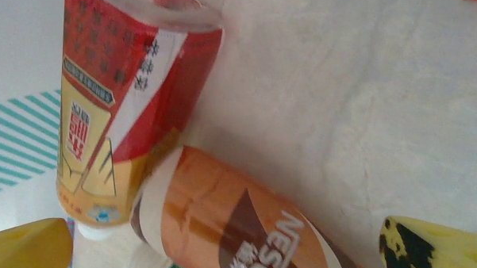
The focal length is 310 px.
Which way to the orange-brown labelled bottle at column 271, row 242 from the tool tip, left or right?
right
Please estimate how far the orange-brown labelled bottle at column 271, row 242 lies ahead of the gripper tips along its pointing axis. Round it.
0.03 m
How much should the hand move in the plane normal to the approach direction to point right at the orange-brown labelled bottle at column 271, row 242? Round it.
right by 0.02 m, down by 0.04 m
